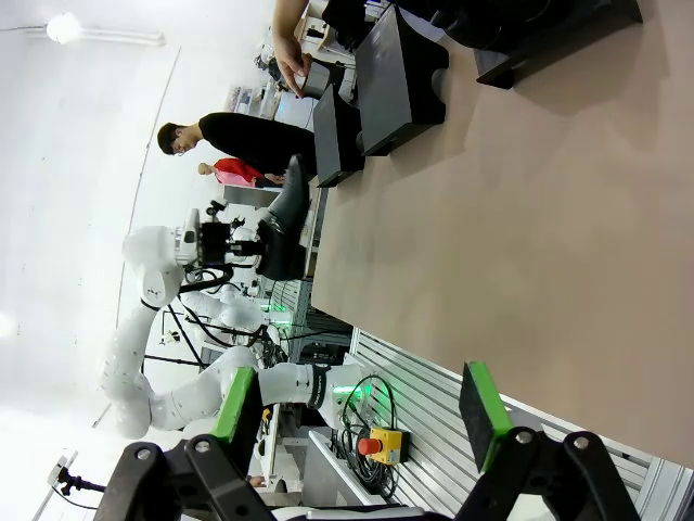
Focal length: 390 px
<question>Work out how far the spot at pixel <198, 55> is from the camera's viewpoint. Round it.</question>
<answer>495 centimeters</answer>
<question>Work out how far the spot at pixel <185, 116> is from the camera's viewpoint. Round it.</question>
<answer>484 centimeters</answer>
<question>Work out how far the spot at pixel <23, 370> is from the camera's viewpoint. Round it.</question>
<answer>371 centimeters</answer>
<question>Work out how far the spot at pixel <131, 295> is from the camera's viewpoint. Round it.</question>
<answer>436 centimeters</answer>
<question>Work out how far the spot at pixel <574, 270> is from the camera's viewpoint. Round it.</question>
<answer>34 centimeters</answer>
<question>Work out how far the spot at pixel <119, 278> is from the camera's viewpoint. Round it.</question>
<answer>433 centimeters</answer>
